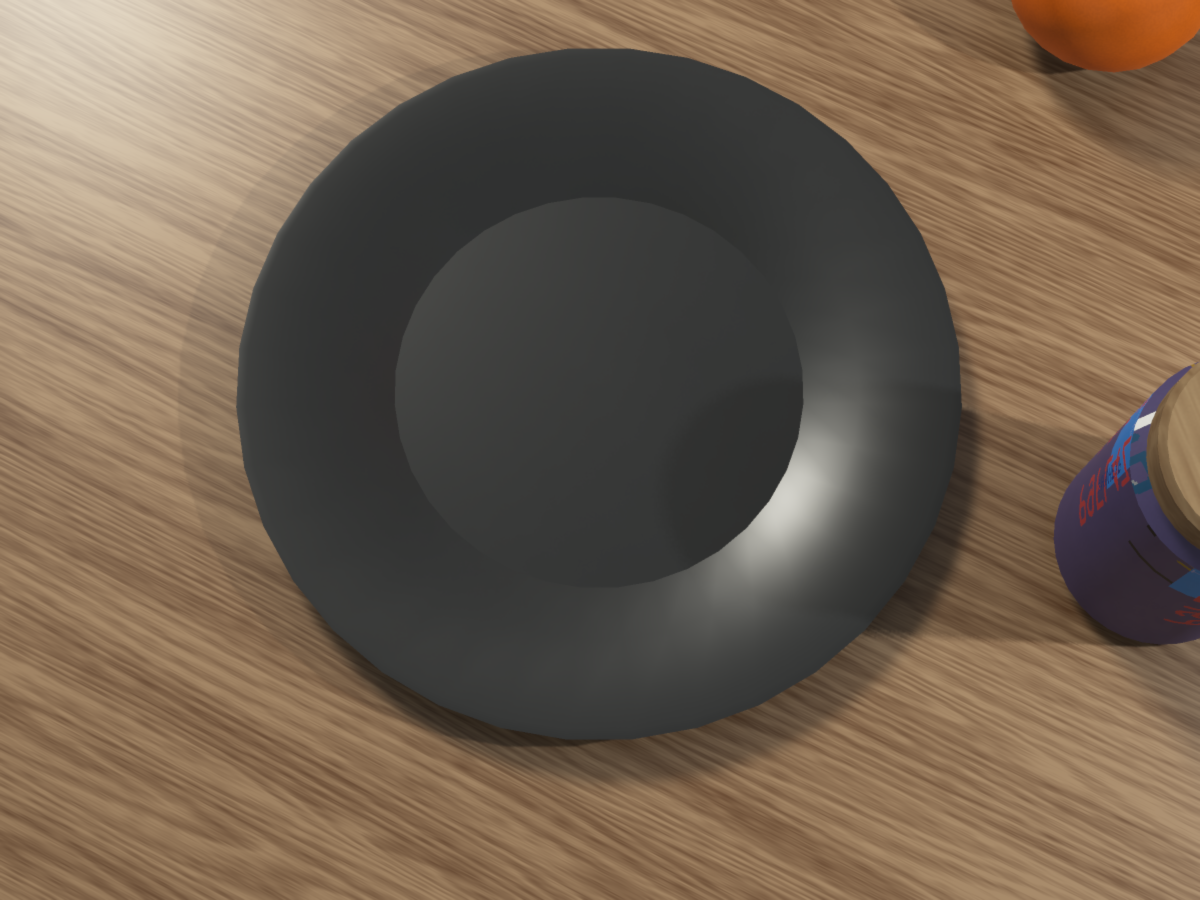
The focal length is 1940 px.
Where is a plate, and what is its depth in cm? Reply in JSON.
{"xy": [599, 393], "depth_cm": 62.5}
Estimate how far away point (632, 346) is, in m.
0.629
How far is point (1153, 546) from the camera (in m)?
0.524
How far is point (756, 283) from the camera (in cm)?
63.5
